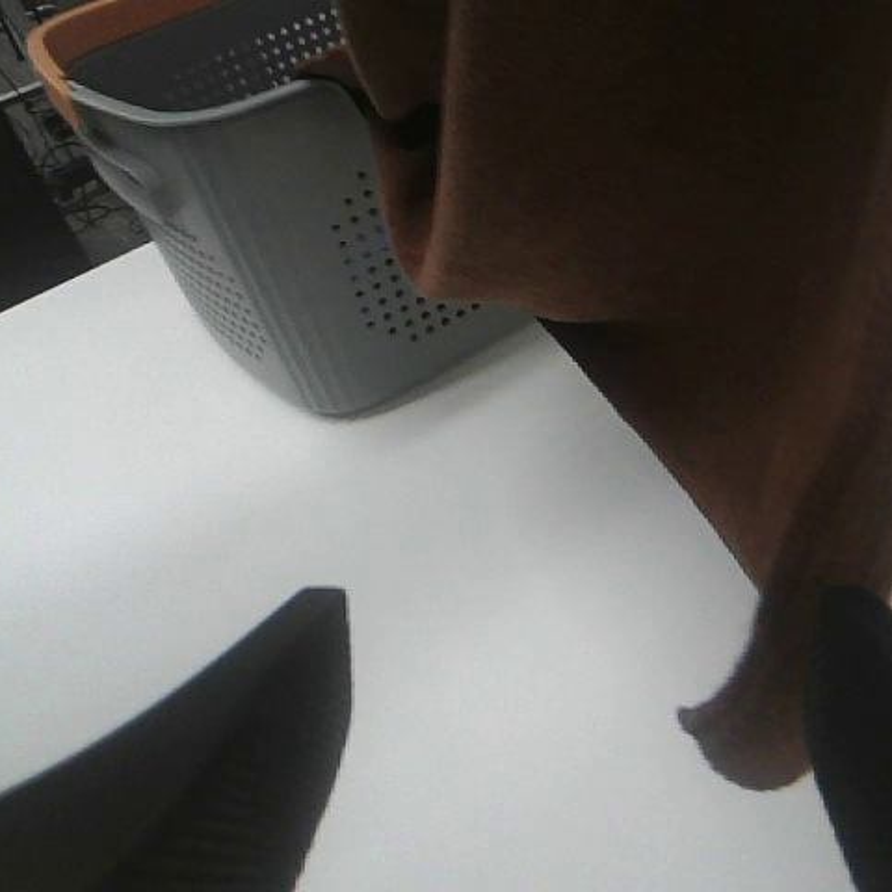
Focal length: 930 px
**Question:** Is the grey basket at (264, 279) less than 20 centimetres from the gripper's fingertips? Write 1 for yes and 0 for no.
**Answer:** 0

